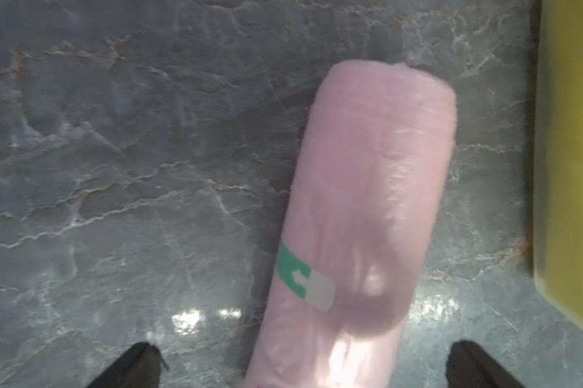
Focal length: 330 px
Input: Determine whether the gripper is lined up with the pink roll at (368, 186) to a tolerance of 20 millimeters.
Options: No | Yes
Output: No
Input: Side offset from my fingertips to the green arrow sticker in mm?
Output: Right by 6 millimeters
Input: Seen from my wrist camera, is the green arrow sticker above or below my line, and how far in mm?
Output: Up by 13 millimeters
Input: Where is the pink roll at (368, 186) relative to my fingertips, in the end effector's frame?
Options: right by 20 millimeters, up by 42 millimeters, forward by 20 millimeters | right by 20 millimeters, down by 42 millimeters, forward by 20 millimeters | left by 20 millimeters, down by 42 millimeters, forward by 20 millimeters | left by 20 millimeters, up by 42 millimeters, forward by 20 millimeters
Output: right by 20 millimeters, up by 42 millimeters, forward by 20 millimeters
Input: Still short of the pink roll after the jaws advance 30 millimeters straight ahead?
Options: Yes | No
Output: No
